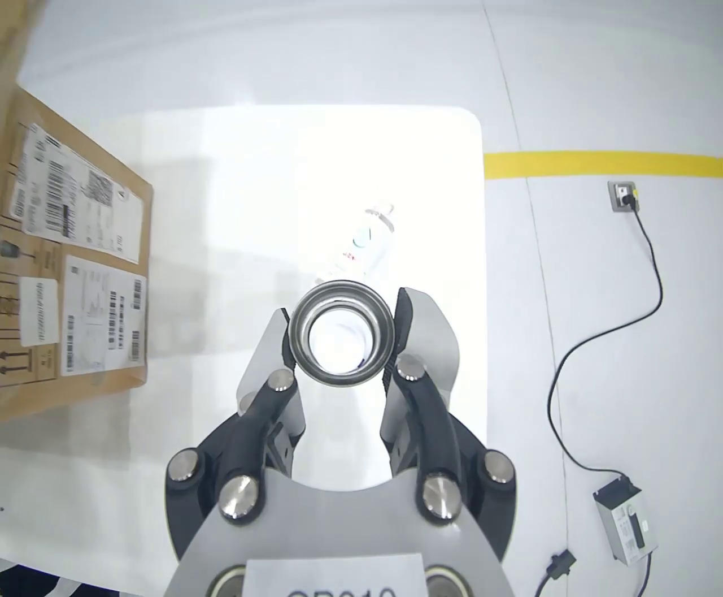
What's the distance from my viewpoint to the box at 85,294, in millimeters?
234 mm
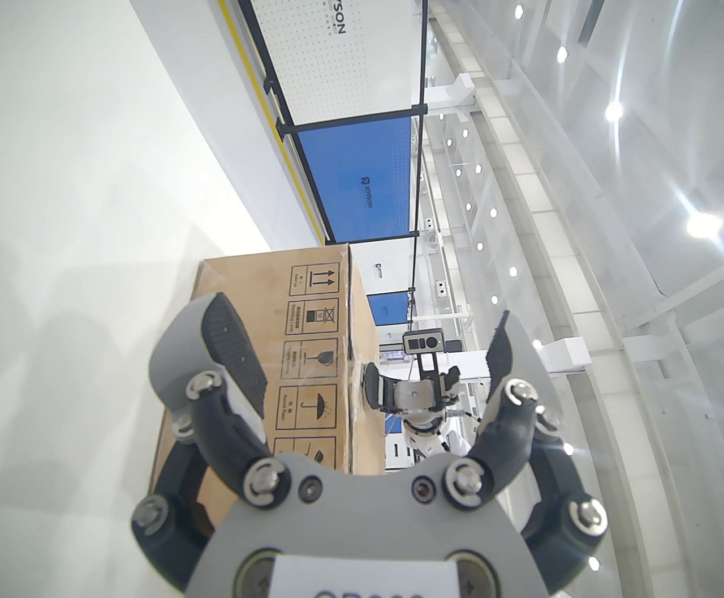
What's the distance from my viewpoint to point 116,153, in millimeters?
198 mm
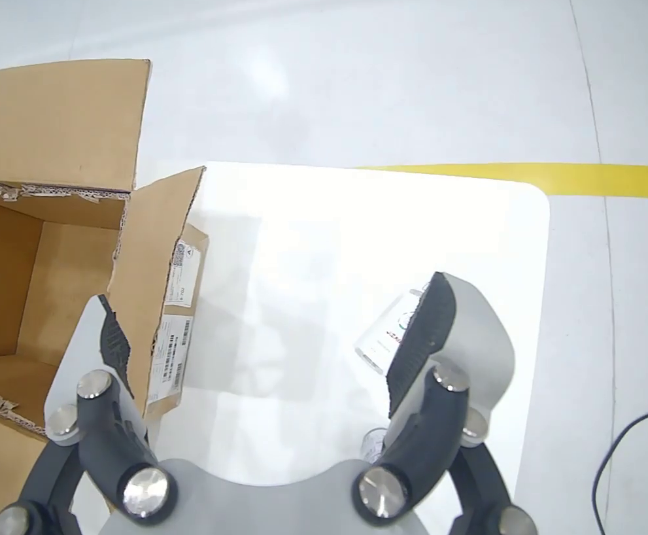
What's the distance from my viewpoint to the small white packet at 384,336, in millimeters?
340 mm
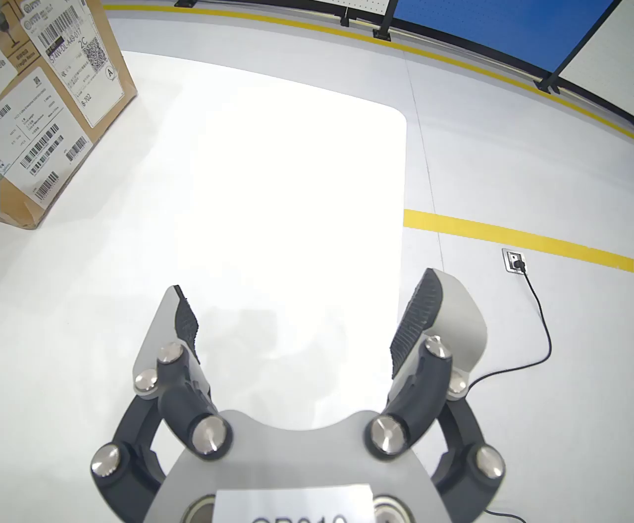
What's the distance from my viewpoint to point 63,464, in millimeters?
160 mm
